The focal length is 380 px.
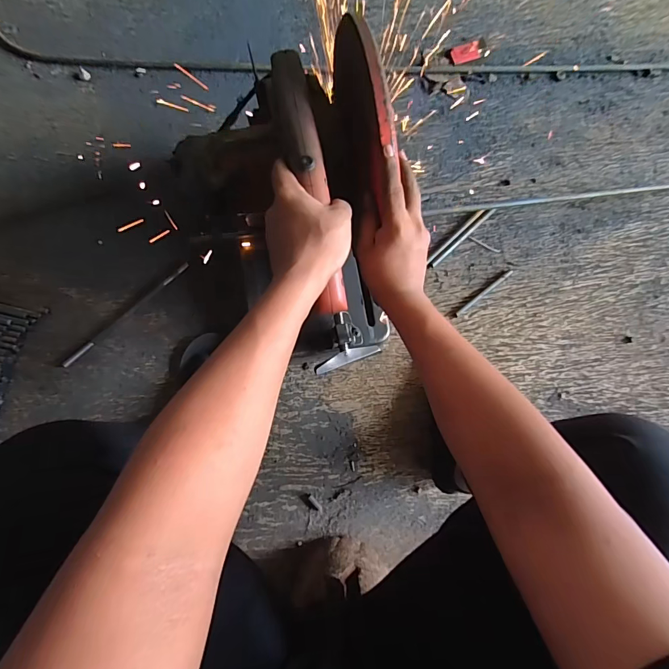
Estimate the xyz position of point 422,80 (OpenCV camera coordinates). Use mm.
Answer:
(200, -577, 869)

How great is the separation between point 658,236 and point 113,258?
114.1 centimetres

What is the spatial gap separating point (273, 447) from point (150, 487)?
1.817 ft

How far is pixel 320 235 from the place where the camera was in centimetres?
32.7

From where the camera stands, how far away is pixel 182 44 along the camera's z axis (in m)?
0.85

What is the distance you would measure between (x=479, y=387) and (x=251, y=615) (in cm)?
30.6

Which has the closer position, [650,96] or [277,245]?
[277,245]

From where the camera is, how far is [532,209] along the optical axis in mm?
818

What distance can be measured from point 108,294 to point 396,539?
72.8cm

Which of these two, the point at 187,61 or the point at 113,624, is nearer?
the point at 113,624

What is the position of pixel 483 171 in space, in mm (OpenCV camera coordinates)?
(325, -356, 834)

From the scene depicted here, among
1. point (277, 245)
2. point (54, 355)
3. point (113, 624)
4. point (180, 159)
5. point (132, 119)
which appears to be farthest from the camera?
point (132, 119)

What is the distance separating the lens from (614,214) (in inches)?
32.46

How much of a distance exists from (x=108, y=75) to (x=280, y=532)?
1023mm

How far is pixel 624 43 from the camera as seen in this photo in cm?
89.5

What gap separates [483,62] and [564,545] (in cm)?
99.8

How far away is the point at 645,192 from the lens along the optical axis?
0.84 meters

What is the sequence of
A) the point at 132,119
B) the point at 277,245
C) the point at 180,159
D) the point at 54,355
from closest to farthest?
the point at 277,245
the point at 180,159
the point at 54,355
the point at 132,119

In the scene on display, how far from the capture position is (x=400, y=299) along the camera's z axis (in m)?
0.40

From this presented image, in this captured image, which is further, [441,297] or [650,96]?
[650,96]

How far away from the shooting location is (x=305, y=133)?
1.252ft

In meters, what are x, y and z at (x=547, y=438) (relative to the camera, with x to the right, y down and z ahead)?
(0.147, 0.072, 0.265)

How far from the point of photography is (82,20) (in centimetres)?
85.6
